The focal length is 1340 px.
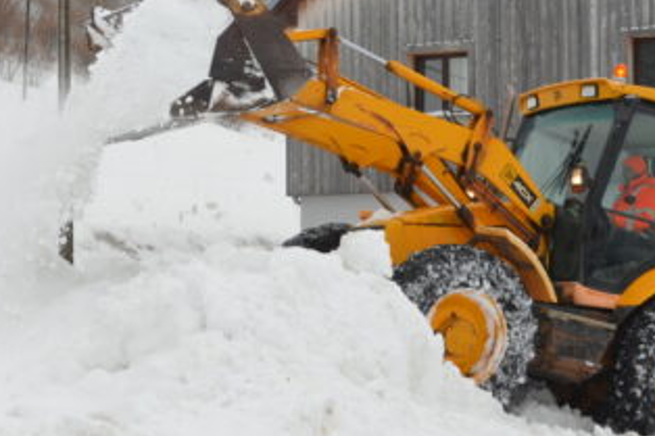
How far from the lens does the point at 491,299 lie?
8337 millimetres

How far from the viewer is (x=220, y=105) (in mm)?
8213

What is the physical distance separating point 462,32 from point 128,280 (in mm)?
11733

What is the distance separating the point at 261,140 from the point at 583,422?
2385 cm

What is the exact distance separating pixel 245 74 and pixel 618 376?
3.05 m

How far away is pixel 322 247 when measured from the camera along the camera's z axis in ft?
31.8

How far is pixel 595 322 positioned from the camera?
866cm

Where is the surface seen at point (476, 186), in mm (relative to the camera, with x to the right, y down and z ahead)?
(990, -211, 9059)

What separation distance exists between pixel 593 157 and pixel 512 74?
33.8ft

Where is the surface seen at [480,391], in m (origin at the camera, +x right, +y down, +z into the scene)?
(0.90, 1.02, 8.06)

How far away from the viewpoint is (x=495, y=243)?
28.9 ft

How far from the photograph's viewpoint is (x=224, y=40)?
8.27m

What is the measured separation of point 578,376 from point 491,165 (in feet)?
4.95

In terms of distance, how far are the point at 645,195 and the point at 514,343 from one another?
5.57 feet

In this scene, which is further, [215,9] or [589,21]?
[589,21]

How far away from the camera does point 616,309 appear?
8840mm

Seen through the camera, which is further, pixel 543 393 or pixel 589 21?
pixel 589 21

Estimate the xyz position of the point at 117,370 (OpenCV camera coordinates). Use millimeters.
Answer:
(-1159, 843, 7387)

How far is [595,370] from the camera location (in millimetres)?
8546

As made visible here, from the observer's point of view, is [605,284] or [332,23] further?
[332,23]

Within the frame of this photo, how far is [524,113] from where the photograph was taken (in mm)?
9932
